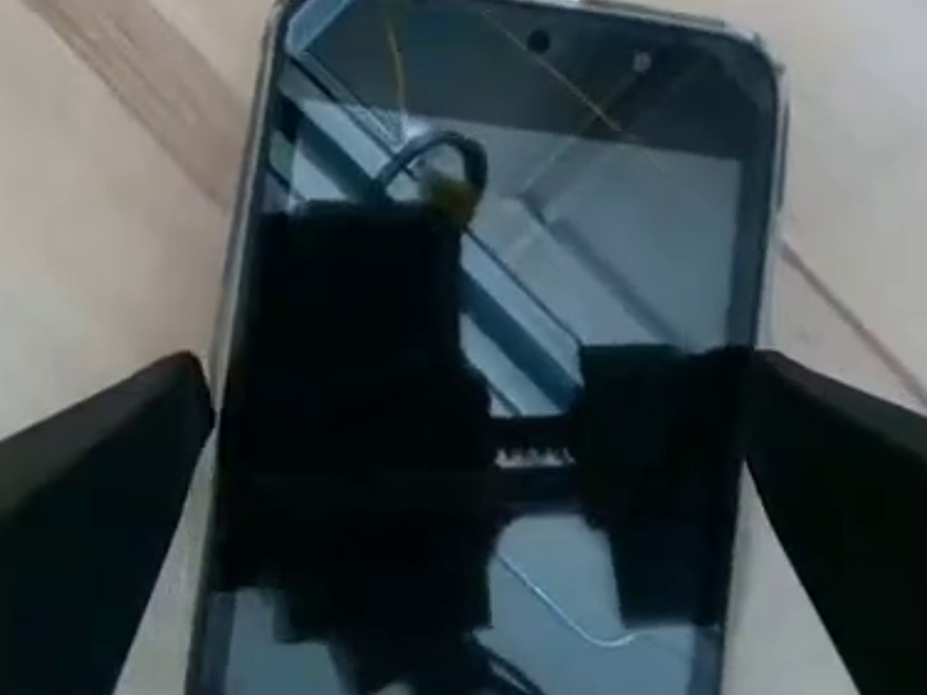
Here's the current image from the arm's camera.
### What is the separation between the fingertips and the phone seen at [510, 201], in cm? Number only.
2.7

